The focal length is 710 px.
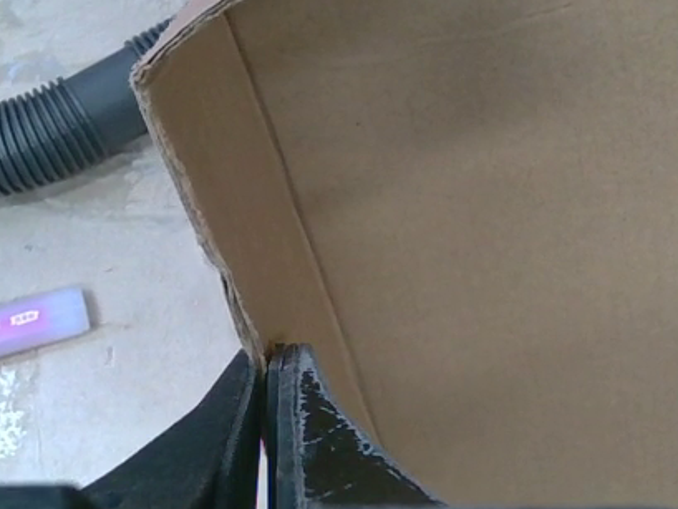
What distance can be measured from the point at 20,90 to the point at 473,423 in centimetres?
31.4

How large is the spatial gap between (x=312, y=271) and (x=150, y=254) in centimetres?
19.3

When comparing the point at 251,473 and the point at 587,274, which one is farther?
the point at 587,274

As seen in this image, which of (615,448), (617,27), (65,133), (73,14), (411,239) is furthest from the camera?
(73,14)

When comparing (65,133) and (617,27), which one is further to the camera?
(65,133)

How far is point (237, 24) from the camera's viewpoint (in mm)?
168

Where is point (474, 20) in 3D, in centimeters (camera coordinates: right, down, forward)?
(3.3, -5.6, 17.0)

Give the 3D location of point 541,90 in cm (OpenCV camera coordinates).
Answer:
(5.0, -4.1, 17.8)

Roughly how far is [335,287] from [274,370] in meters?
0.076

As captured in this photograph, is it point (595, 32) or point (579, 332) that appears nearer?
point (595, 32)

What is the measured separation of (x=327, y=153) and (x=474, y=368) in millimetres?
80

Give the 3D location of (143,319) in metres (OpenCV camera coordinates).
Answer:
(-0.097, 0.032, 0.350)

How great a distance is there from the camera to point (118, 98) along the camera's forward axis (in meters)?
0.350

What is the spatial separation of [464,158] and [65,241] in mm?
247

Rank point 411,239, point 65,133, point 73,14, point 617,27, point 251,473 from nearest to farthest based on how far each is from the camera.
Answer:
point 251,473 → point 617,27 → point 411,239 → point 65,133 → point 73,14

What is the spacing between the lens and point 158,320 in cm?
35.1

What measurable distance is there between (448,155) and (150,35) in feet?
0.769

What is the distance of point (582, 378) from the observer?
8.47 inches

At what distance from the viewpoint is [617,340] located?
20.9 cm

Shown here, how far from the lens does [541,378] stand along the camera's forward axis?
0.215 meters

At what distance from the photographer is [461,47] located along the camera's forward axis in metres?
0.173

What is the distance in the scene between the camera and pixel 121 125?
0.356m

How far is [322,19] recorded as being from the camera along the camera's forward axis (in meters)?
0.168
